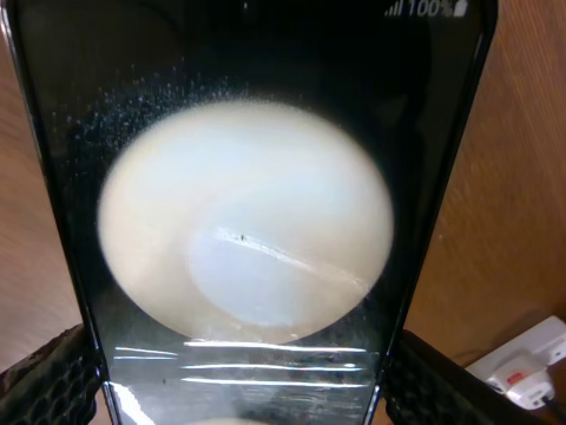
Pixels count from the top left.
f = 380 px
(1) What's the range from the camera to the point at column 324, row 305? Use centimeters.
Solution: The camera is separated from the point at column 324, row 305 by 8.2 cm.
(2) camera-to-point at column 547, row 329 minus camera-to-point at column 415, row 175? Use centimeters.
Solution: Relative to the point at column 415, row 175, the point at column 547, row 329 is further back by 41.1 cm.
(3) Which sits further from the lens, the point at column 532, row 376 or the point at column 104, row 374?
Solution: From the camera's viewpoint, the farther of the point at column 104, row 374 and the point at column 532, row 376 is the point at column 532, row 376.
